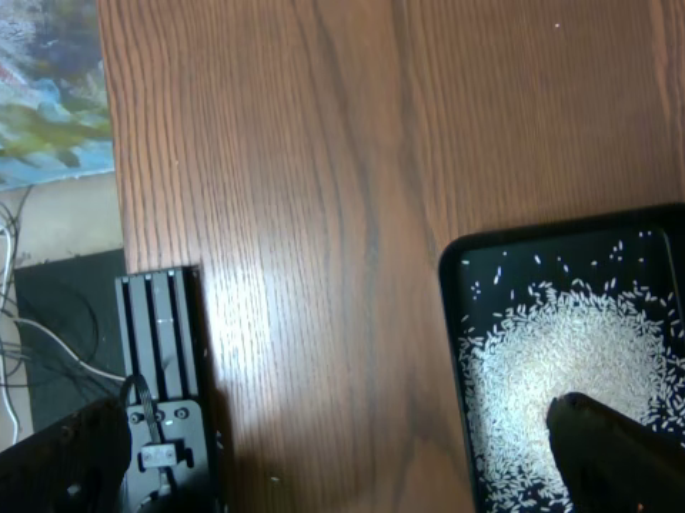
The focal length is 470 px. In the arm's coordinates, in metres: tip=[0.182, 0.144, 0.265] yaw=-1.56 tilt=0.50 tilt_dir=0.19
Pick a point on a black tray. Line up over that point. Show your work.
Black tray: pixel (667, 232)
Where the gripper would land: (369, 312)
Gap right in the picture ≈ 0.219 m
Gap up in the picture ≈ 0.063 m
Picture right, in the arm's axes = (cos(yaw), sin(yaw)) = (cos(-1.56), sin(-1.56)) = (0.011, -1.000)
Picture up, in the arm's axes = (-sin(yaw), cos(yaw)) = (1.000, 0.011)
Move = gap right × picture right + gap up × picture up = 0.219 × (0.011, -1.000) + 0.063 × (1.000, 0.011) = (0.065, -0.218) m
Goal = tip + move = (0.182, 0.144) + (0.065, -0.218) = (0.247, -0.074) m
Distance to move = √(0.065² + (-0.218)²) = 0.227 m
Already lined up (within 0.02 m)? 0.227 ≥ 0.02, so no
